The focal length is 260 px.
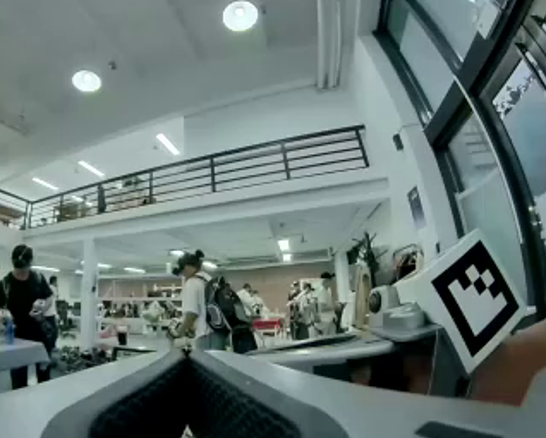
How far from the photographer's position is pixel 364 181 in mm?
4356

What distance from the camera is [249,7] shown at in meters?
3.426

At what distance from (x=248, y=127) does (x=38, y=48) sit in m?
4.941

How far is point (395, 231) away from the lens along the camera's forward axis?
13.370 feet

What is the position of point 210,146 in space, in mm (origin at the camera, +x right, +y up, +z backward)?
(-1240, 1512, -5199)

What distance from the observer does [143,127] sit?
18.261 feet

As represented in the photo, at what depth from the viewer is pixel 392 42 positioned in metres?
3.646

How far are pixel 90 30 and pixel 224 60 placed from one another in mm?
2980

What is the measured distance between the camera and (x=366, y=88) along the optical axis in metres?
4.198

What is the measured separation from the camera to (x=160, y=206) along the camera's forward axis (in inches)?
179.04

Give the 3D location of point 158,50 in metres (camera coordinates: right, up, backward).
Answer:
(-2.220, 3.713, -4.679)

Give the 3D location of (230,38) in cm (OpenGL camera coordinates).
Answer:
(-65.7, 380.0, -486.7)

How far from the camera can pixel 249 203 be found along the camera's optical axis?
449.4 centimetres

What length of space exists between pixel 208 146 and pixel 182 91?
1.569 metres

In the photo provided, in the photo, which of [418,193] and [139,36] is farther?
[139,36]

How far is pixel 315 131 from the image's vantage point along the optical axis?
16.402ft

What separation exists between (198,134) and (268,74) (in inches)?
77.89

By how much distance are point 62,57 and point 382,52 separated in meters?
6.191

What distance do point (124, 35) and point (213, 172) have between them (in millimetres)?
3472

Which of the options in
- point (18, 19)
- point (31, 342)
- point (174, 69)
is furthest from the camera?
point (174, 69)

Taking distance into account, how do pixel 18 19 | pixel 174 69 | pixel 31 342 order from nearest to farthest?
1. pixel 31 342
2. pixel 18 19
3. pixel 174 69

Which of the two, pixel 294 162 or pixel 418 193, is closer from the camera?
pixel 418 193

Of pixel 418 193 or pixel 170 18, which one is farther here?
pixel 170 18
